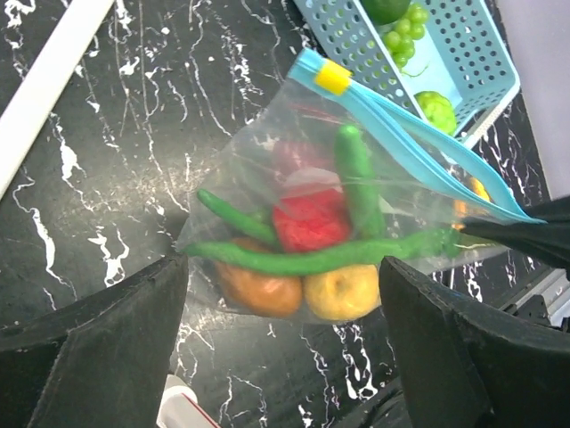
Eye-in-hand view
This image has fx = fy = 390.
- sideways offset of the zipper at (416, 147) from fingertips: 6.8cm right
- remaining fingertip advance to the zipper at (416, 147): 7.2cm
